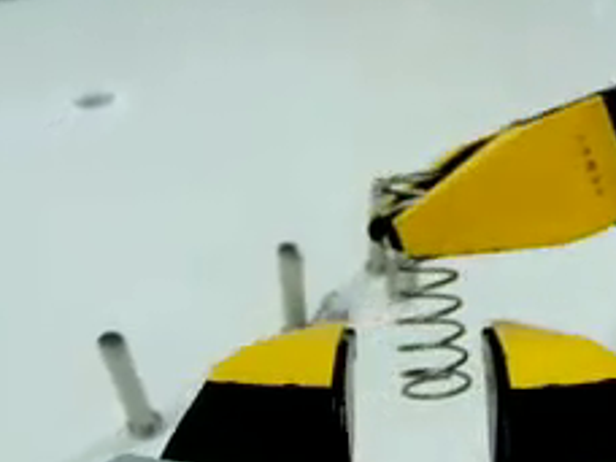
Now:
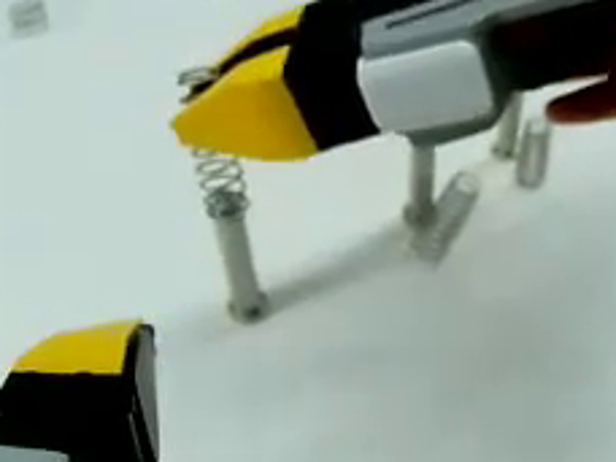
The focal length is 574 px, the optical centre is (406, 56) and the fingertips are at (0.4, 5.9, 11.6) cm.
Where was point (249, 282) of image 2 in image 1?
[142, 404]
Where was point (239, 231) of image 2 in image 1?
[126, 362]
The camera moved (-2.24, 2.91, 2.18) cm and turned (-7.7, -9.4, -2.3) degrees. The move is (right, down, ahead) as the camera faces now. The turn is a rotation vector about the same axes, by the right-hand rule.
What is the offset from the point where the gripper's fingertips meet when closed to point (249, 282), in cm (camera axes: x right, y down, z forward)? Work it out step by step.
In image 1: (142, 404)
Lens distortion: too large to triangulate
Estimated depth ~ 20.0 cm
Right of the camera ~ -5.9 cm
Down from the camera ~ 8.6 cm
Offset = (right, down, depth) - fingertips = (-5.9, 8.6, 20.0) - (0.4, 5.9, 11.6) = (-6.3, 2.7, 8.4) cm
Is that point where the fingertips would close? no
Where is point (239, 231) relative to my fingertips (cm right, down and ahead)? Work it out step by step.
In image 1: (126, 362)
Lens distortion: too large to triangulate
Estimated depth ~ 18.7 cm
Right of the camera ~ -5.8 cm
Down from the camera ~ 6.1 cm
Offset = (right, down, depth) - fingertips = (-5.8, 6.1, 18.7) - (0.4, 5.9, 11.6) = (-6.2, 0.2, 7.1) cm
Is that point where the fingertips would close? no
